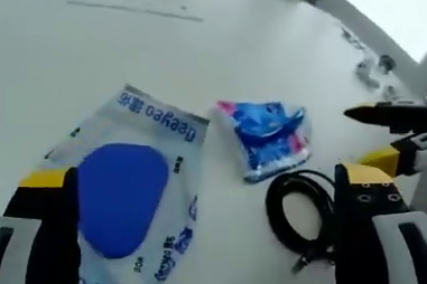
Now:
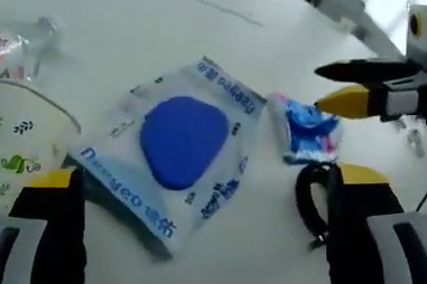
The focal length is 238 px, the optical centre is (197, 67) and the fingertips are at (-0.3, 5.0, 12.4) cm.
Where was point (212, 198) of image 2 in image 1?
[164, 258]
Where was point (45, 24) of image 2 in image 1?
out of view
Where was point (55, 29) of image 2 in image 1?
out of view
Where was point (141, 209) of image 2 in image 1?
out of view
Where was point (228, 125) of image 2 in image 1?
[167, 164]
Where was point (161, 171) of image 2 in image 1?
[101, 243]
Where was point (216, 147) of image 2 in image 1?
[158, 194]
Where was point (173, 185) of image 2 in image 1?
[117, 253]
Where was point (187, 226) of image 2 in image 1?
out of view
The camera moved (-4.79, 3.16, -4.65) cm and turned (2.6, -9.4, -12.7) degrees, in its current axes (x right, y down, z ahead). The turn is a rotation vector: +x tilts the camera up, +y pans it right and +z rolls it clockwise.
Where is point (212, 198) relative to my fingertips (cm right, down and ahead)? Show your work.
In image 1: (164, 258)
Lens distortion: too large to triangulate
Estimated depth ≈ 18.3 cm
Right of the camera ≈ 1.3 cm
Down from the camera ≈ 11.3 cm
Offset = (right, down, depth) - fingertips = (1.3, 11.3, 18.3) - (-0.3, 5.0, 12.4) = (1.6, 6.3, 5.9) cm
Is that point where the fingertips would close? no
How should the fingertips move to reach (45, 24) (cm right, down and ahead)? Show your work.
In image 1: out of view, so can't triangulate
Estimated depth ≈ 18.7 cm
Right of the camera ≈ -14.3 cm
Down from the camera ≈ -4.1 cm
Offset = (right, down, depth) - fingertips = (-14.3, -4.1, 18.7) - (-0.3, 5.0, 12.4) = (-14.0, -9.1, 6.3) cm
Is that point where the fingertips would close? no
